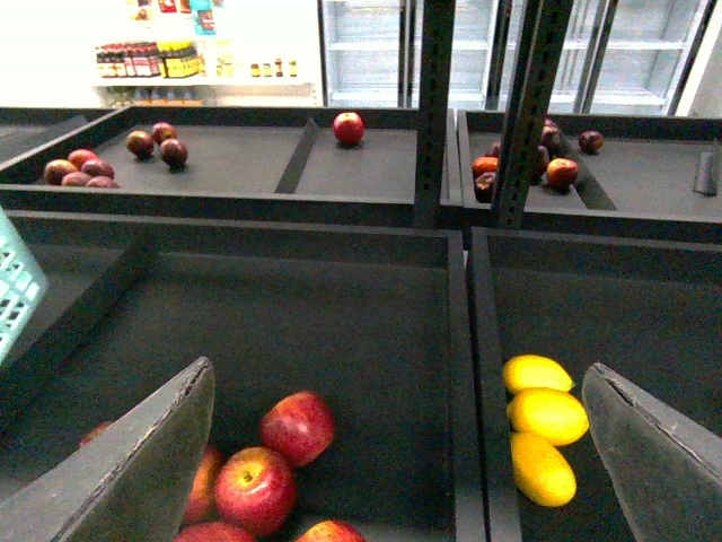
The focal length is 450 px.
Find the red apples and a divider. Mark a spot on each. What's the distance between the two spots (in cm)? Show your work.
Red apples: at (296, 427), depth ≈ 49.2 cm
Divider: at (468, 340), depth ≈ 61.2 cm
Gap across the image ≈ 23.1 cm
Depth gap = 61.2 - 49.2 = 12.0 cm
Total distance = √(gap across the image² + depth gap²) = √(23.1² + 12.0²) = 26.0 cm
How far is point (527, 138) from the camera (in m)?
0.745
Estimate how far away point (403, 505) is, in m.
0.473
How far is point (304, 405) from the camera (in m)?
0.511
